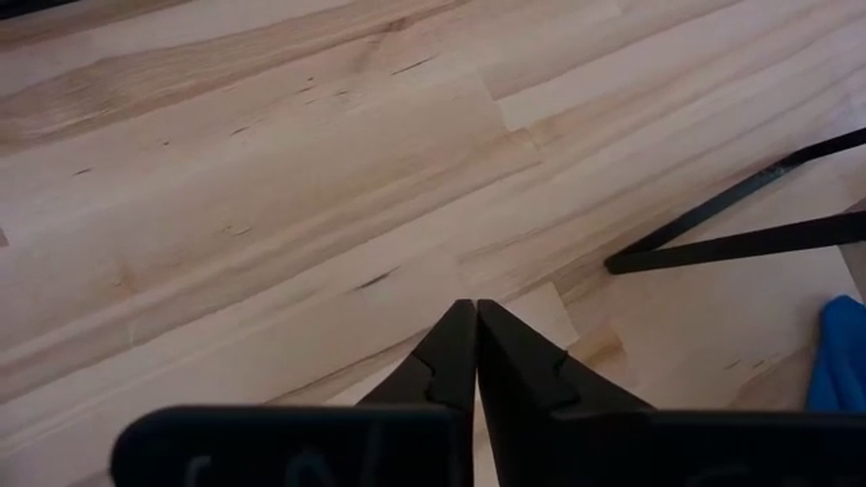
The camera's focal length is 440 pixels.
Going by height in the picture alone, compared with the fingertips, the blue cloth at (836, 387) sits lower.
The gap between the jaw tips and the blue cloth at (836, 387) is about 34.9 cm.
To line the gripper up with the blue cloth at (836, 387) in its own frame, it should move 27.5 cm right and 14.3 cm down.
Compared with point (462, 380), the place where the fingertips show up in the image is higher.
